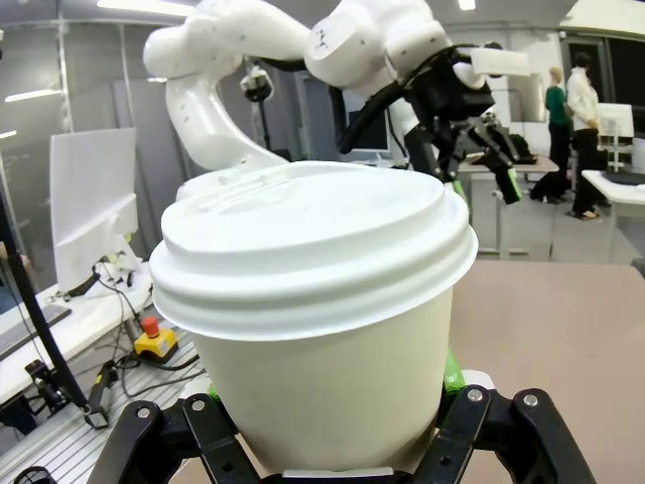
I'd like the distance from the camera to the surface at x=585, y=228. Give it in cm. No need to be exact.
304 cm
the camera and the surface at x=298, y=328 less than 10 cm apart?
yes
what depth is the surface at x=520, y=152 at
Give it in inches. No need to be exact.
67 in
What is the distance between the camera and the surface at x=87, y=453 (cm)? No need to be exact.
50 cm
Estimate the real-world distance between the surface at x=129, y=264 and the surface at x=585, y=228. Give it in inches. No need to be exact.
150 in
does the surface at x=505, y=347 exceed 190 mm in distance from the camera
yes
